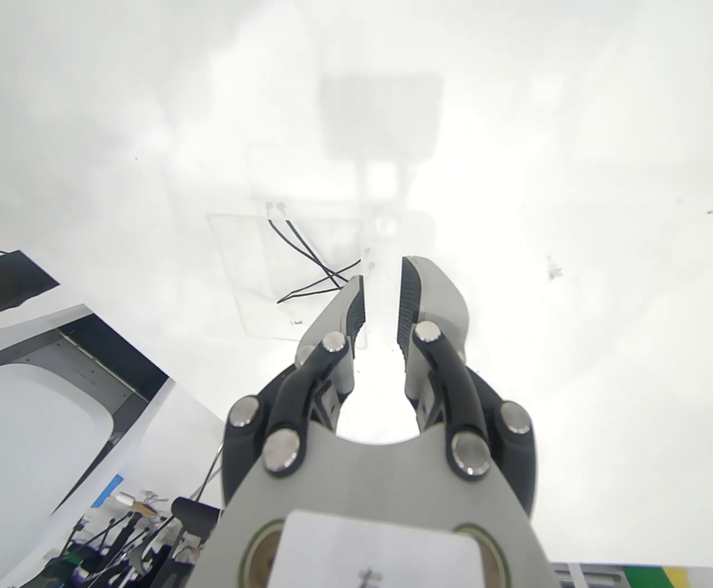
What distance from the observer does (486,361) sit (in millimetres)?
212

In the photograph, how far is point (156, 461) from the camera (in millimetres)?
2020

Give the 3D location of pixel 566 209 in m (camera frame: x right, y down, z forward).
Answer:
(0.113, -0.039, 0.149)

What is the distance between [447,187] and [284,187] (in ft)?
0.357

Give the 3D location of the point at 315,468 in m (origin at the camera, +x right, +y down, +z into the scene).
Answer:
(-0.014, 0.043, 0.055)

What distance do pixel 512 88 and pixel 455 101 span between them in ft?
0.092

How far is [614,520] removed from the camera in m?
0.288

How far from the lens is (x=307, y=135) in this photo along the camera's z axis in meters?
0.153

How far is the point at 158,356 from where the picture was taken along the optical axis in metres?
0.283

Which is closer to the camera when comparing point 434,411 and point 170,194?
point 434,411

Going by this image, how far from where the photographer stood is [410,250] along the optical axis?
0.177m

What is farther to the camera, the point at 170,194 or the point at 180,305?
the point at 180,305

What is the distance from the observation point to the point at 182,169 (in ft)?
0.578

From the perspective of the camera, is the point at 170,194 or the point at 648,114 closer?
the point at 648,114

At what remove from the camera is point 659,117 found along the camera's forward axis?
12.3 cm

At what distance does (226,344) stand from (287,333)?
76 mm

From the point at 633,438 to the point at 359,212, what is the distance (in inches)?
12.26
